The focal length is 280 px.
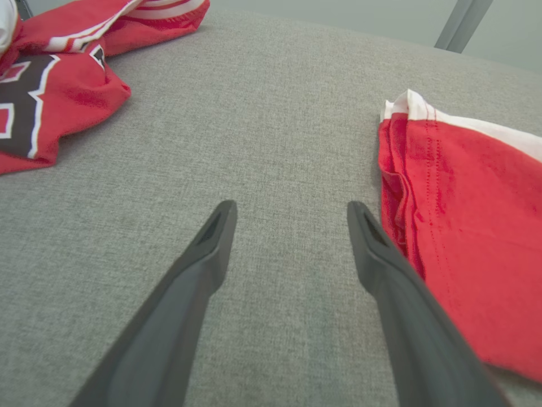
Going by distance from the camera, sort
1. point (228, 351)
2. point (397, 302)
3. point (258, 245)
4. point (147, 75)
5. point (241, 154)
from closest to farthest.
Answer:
point (397, 302) < point (228, 351) < point (258, 245) < point (241, 154) < point (147, 75)

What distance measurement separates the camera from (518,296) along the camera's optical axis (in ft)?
0.423

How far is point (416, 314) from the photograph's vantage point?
2.54 inches

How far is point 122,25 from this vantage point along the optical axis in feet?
0.724

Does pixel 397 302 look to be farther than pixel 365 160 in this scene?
No

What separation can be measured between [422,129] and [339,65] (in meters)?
0.130

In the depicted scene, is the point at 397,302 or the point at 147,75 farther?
the point at 147,75

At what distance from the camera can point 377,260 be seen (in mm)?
78

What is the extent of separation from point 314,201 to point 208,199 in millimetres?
60

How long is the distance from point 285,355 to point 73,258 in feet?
0.352

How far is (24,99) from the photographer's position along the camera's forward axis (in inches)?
5.82

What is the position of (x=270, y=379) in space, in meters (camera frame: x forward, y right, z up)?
(0.114, 0.000, -0.072)

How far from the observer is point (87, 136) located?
0.172 metres

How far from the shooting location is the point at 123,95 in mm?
180

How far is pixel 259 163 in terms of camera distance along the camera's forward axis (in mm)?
170

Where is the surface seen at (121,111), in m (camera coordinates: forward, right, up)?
(0.188, -0.102, 0.063)

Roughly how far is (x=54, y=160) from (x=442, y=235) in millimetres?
218
